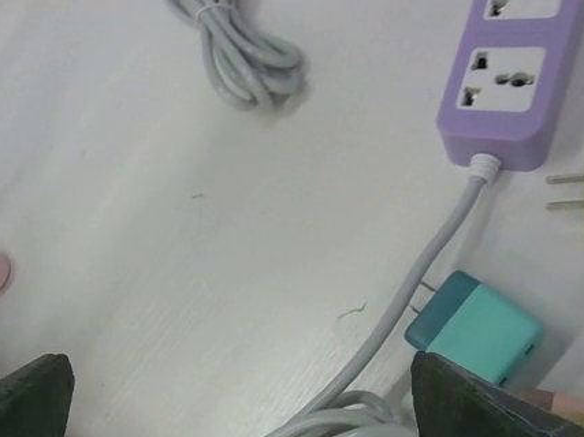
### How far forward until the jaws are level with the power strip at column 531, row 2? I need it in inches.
8.1 inches

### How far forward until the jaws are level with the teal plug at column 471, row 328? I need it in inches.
2.7 inches

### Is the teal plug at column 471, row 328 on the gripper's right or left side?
right

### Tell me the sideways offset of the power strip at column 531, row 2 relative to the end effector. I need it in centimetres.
13.9 centimetres right

